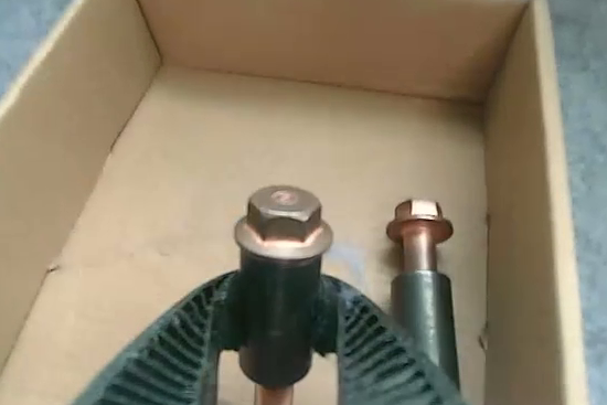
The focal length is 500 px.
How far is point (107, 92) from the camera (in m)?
0.184
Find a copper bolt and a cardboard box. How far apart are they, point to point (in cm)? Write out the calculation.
Copper bolt: at (419, 227), depth ≈ 15.2 cm
Cardboard box: at (187, 87), depth ≈ 21.1 cm
Gap across the image ≈ 10.1 cm
Depth gap = 21.1 - 15.2 = 5.9 cm
Total distance = √(gap across the image² + depth gap²) = √(10.1² + 5.9²) = 11.7 cm
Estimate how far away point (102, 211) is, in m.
0.179
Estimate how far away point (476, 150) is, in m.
0.189
